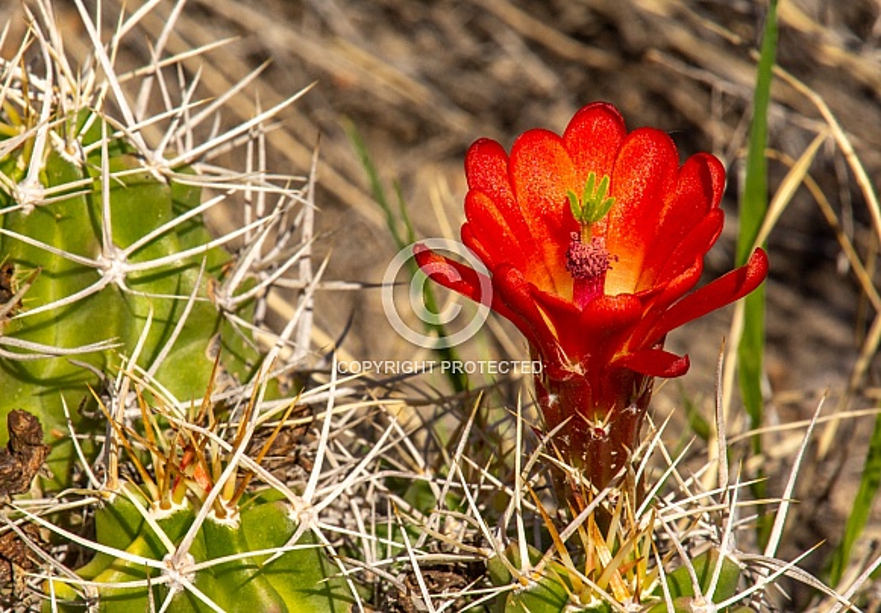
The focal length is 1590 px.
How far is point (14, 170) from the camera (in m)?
0.242
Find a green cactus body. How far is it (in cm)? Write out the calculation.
Pixel: (211, 580)
Edge pixels: (53, 583), (332, 571)
Size in the image = sqrt((332 - 53)^2 + (583 - 571)^2) = 279 px
Real size ≈ 3.9 cm
Depth = focal length * real size / size in the image = 1590 * 3.9 / 279 = 22.2 cm
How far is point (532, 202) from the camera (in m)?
0.231
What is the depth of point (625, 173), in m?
0.227
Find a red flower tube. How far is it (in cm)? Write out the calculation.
Pixel: (595, 267)
Edge pixels: (580, 113), (607, 483)
Size in the image = sqrt((607 - 580)^2 + (483 - 113)^2) = 371 px
Real size ≈ 5.2 cm
Depth = focal length * real size / size in the image = 1590 * 5.2 / 371 = 22.3 cm
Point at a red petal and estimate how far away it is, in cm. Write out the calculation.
Pixel: (637, 202)
Edge pixels: (617, 293), (654, 129)
Size in the image = sqrt((654 - 617)^2 + (293 - 129)^2) = 168 px
Real size ≈ 2.4 cm
Depth = focal length * real size / size in the image = 1590 * 2.4 / 168 = 22.7 cm
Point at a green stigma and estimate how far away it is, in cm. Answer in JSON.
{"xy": [590, 204], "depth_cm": 21.9}
